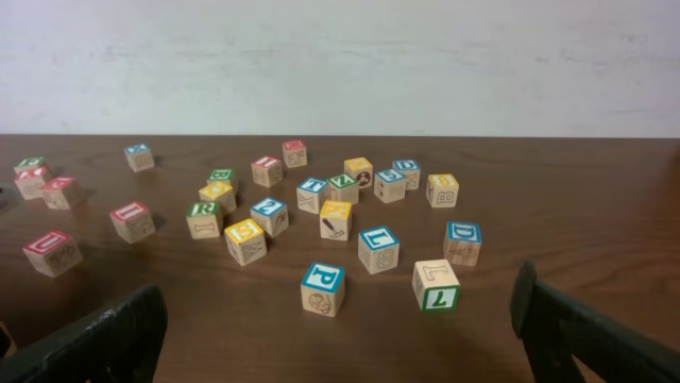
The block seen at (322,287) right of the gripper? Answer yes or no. No
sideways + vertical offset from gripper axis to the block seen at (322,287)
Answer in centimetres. Left by 1.3 cm, then down by 11.7 cm
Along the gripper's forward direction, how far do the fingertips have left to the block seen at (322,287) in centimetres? Approx. 15.0 cm
